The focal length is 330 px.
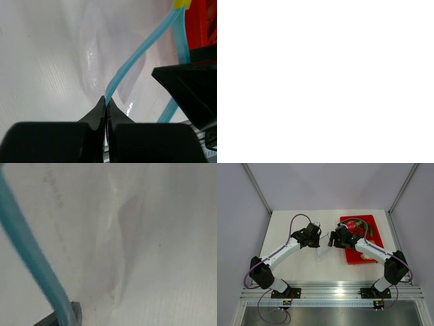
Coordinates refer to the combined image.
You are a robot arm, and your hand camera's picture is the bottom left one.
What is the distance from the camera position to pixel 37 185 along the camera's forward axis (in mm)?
346

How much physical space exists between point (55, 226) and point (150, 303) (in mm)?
126

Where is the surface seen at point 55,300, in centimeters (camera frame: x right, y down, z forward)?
(-5.7, 6.0, 35.7)

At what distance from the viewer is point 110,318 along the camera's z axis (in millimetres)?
325

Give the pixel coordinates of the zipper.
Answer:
(27,248)

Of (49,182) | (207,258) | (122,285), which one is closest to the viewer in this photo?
(207,258)

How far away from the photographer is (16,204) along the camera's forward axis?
1.200 ft

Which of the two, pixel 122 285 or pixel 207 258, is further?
pixel 122 285

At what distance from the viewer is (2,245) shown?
1.281 ft

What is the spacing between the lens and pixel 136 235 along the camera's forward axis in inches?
11.61

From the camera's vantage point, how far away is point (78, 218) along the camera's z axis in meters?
0.325

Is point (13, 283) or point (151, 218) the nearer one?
point (151, 218)

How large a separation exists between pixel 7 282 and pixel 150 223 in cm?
20.0

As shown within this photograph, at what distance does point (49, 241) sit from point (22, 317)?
0.354 ft

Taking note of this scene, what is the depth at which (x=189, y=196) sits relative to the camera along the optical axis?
0.262 metres

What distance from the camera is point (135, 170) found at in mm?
285

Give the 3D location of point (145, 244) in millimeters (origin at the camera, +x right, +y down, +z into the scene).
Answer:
(33, 0, 291)

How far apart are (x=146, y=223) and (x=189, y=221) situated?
0.129 ft
